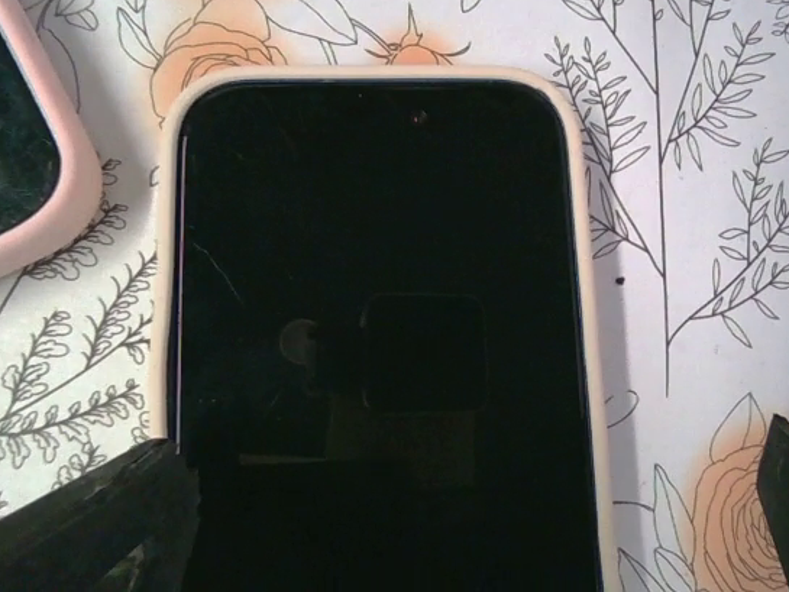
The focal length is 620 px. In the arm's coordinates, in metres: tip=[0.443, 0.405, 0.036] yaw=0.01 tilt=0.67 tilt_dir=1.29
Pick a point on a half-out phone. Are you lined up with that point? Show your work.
Half-out phone: at (382, 407)
Spot straight below the gripper: (472, 458)
Error right in the image ≈ -0.016 m
Error up in the image ≈ 0.009 m
Image right, in the arm's axes = (cos(yaw), sin(yaw)) = (cos(0.01), sin(0.01)) = (1.000, 0.010)
Image up, in the arm's axes = (-sin(yaw), cos(yaw)) = (-0.010, 1.000)
Move = error right × image right + error up × image up = -0.016 × (1.000, 0.010) + 0.009 × (-0.010, 1.000) = (-0.016, 0.009) m
New position = tip + move = (0.443, 0.405) + (-0.016, 0.009) = (0.427, 0.414) m
Distance to move = √((-0.016)² + 0.009²) = 0.018 m
Lined up (within 0.02 m)? 0.018 < 0.02, so yes
